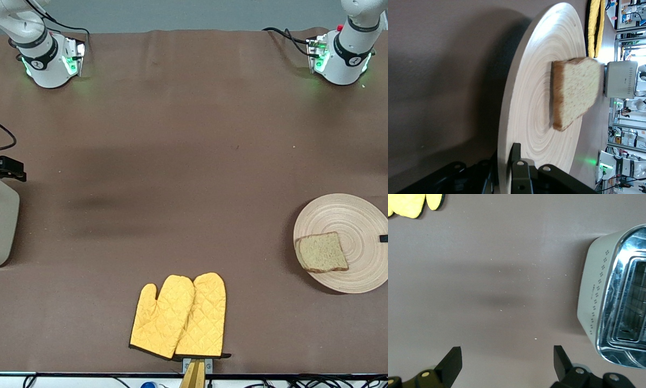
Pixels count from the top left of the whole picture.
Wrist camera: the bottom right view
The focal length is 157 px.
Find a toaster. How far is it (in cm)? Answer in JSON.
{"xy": [613, 303], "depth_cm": 26.1}
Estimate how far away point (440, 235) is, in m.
0.460
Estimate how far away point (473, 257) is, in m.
0.461
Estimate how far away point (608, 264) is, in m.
0.263
